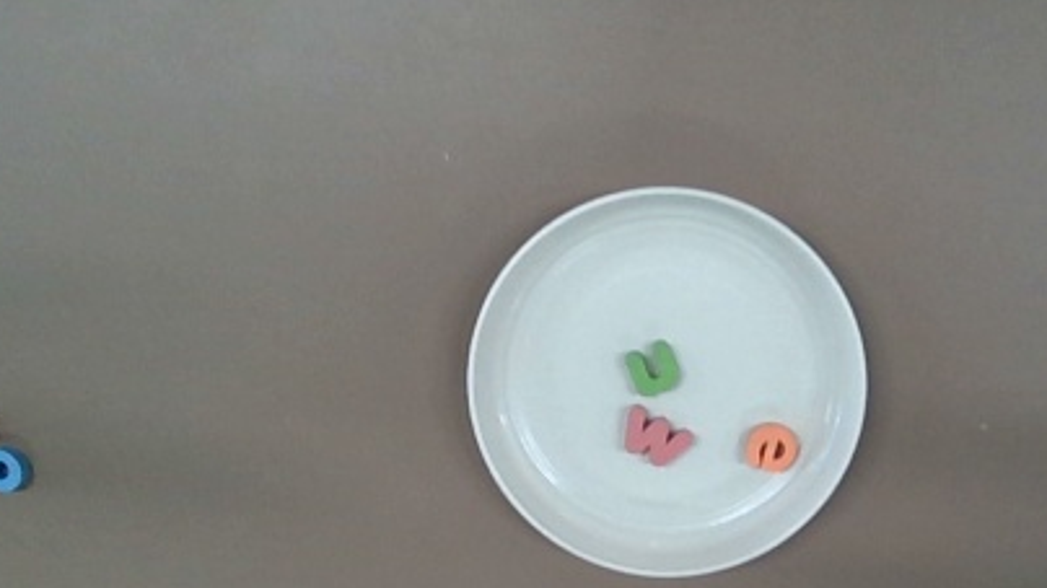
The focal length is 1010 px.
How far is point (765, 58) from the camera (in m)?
0.49
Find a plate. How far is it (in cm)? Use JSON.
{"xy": [685, 268], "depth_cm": 50.4}
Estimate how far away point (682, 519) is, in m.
0.53
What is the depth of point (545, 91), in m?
0.50
